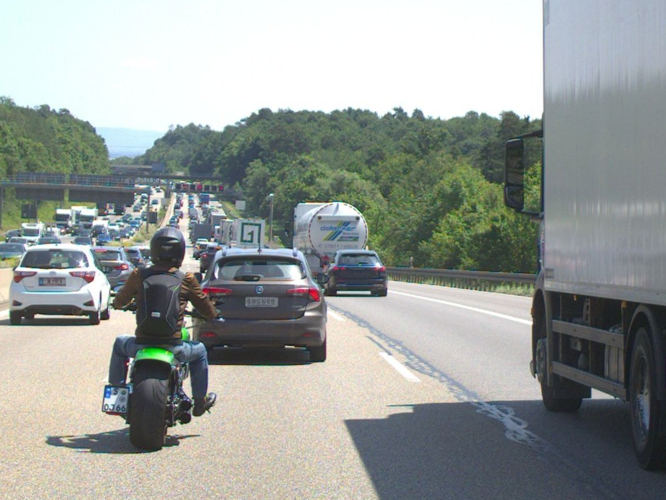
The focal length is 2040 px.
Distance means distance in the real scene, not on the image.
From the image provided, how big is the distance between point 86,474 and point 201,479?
33.2 inches

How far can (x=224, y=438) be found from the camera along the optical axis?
53.8 ft

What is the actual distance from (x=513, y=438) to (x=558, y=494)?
3787mm

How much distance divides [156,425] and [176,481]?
1165 mm

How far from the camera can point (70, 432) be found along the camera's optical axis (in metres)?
16.8

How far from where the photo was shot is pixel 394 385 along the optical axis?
22785 millimetres

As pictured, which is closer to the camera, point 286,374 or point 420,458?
point 420,458

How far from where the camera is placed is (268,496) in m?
12.5

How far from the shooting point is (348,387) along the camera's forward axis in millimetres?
22317

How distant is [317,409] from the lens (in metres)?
19.2

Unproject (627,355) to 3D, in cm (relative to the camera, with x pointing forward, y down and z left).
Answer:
(1708, 88, -246)

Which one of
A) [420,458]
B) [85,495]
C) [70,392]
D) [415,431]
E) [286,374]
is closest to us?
[85,495]

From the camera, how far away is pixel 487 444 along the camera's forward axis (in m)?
16.1

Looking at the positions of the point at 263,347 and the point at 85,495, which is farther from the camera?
the point at 263,347

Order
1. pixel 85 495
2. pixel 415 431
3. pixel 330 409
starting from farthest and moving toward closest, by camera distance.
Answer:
pixel 330 409
pixel 415 431
pixel 85 495

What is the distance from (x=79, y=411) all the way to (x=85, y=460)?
163 inches

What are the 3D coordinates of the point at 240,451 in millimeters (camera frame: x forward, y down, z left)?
(15340, 1504, 696)

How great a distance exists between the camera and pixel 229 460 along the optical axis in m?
14.7

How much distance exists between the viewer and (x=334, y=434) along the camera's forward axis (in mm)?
16797

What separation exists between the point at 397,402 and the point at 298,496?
7435 millimetres

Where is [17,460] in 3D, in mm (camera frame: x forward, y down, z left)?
(14516, 1483, 2242)

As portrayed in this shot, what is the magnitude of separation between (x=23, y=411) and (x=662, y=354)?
22.7ft

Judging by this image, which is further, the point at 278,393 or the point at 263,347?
the point at 263,347
